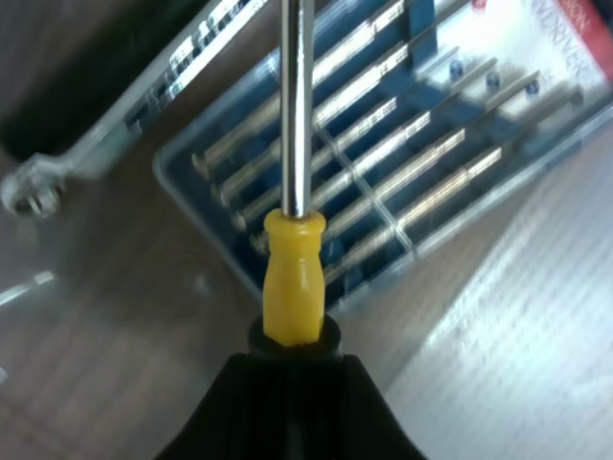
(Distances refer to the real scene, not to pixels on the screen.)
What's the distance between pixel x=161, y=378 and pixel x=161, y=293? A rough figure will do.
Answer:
3 cm
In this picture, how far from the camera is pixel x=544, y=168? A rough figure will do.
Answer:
13 cm
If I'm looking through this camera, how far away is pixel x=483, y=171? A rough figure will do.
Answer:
13 cm
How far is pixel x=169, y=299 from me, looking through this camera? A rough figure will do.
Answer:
15 cm
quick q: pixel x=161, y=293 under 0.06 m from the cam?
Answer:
no
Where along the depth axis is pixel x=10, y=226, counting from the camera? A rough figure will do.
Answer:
15 cm
